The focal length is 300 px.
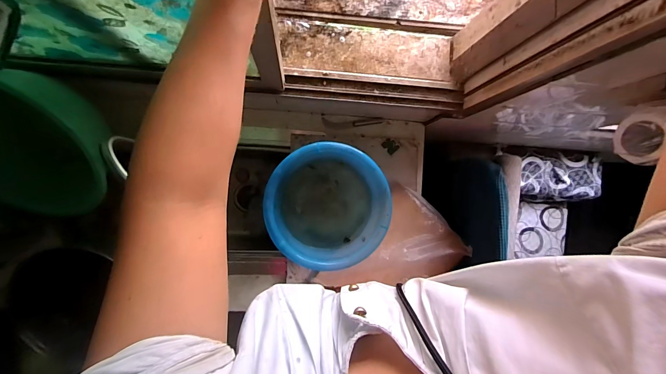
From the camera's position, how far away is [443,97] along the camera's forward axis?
75.4 cm

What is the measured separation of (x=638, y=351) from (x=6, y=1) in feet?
2.183

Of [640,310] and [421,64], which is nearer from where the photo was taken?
[640,310]

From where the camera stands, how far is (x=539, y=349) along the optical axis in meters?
0.181

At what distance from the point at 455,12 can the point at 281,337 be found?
0.847 m

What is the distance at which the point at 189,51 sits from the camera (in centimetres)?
24.5

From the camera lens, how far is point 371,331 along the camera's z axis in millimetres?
249

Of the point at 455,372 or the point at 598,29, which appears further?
the point at 598,29

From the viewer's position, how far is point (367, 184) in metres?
0.811

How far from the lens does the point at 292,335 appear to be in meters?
0.262

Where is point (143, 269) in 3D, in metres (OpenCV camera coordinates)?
(-0.119, 0.052, 0.191)

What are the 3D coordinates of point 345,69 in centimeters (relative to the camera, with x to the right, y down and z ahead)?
(2.9, -28.6, 74.0)

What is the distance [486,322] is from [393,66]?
2.184 ft

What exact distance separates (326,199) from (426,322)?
0.608m

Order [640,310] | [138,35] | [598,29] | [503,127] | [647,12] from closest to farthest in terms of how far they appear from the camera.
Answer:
[640,310]
[647,12]
[598,29]
[138,35]
[503,127]

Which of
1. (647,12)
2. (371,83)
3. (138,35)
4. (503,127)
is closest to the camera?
(647,12)

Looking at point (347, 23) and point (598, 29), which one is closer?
point (598, 29)

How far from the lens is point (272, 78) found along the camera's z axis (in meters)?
0.659

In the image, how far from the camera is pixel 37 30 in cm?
49.2

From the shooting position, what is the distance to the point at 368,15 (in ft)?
2.477

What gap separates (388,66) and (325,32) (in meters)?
0.175

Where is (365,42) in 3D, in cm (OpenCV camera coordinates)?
(8.1, -35.6, 75.1)

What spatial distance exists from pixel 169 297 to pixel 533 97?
133.9 cm
